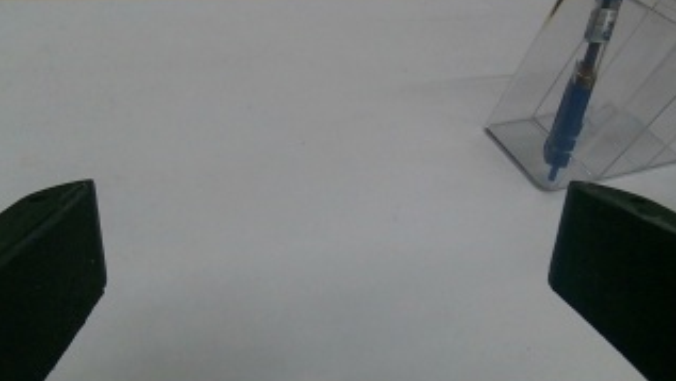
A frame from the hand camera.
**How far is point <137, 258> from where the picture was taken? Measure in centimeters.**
From the viewpoint of this photo, point <137, 258> is 18.7 centimeters away.

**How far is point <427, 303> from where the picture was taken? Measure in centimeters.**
From the viewpoint of this photo, point <427, 303> is 20.6 centimeters away.

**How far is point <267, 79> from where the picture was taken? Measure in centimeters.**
From the viewpoint of this photo, point <267, 79> is 29.2 centimeters away.

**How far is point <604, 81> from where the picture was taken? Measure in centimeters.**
From the viewpoint of this photo, point <604, 81> is 23.0 centimeters away.

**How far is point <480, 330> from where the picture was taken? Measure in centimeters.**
From the viewpoint of this photo, point <480, 330> is 20.3 centimeters away.

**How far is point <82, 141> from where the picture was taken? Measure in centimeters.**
From the viewpoint of this photo, point <82, 141> is 22.3 centimeters away.

